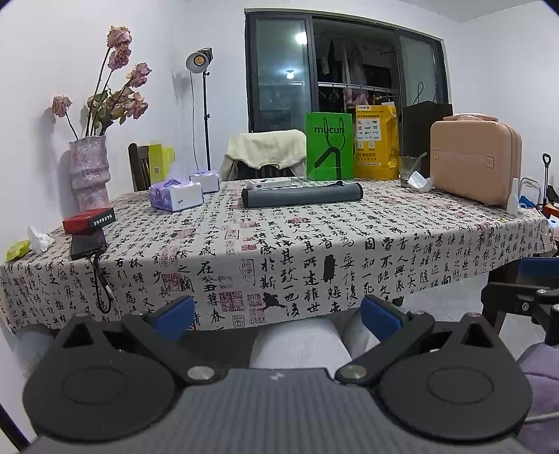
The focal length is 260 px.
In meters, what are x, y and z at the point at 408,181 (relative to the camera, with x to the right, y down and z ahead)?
(0.392, -0.153, 0.709)

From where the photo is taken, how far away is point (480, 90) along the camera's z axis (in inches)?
86.91

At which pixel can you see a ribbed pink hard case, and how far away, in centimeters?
(475, 162), 53.8 centimeters

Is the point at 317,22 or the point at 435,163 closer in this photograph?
the point at 435,163

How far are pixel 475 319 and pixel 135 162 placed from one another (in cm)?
128.8

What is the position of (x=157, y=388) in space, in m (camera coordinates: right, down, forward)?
(-0.028, 0.037, 0.048)

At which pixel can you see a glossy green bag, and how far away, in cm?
(329, 151), 94.3 cm

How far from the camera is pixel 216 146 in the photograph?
6.819ft

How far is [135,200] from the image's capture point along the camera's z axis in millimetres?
816

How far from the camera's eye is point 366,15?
6.160 ft

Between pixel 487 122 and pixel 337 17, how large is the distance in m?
2.387

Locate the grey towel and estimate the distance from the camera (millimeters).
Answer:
(302, 196), 592 millimeters

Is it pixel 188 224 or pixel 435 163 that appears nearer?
pixel 188 224

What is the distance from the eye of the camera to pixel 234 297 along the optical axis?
0.370 m

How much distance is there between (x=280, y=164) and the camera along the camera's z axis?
1.748 m

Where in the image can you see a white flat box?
(270, 182)

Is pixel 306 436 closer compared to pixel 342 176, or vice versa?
pixel 306 436

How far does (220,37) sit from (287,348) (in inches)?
98.39

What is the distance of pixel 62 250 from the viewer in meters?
0.376

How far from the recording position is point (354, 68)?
3.062 metres

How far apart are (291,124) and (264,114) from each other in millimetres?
276

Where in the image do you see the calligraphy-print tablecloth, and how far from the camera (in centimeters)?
(314, 244), 36.5 centimeters
